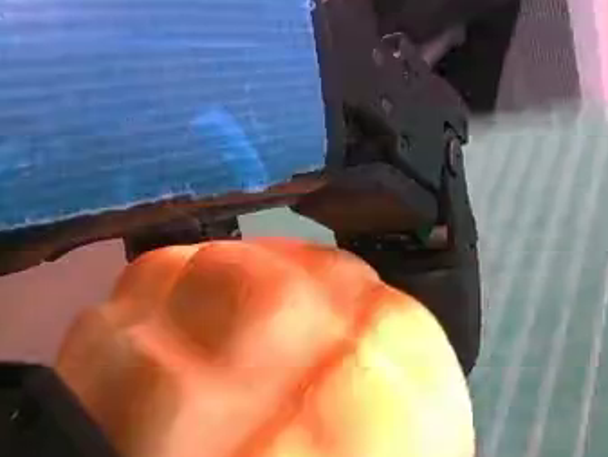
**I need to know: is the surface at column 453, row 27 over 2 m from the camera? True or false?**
False.

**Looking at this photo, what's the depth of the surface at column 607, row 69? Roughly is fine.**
1.4 m.

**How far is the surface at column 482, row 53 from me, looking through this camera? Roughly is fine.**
1.3 m.

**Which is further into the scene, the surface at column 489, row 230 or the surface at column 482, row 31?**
The surface at column 482, row 31.

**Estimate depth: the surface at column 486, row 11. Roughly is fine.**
1.2 m.

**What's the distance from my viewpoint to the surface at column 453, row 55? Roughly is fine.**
1.3 m.

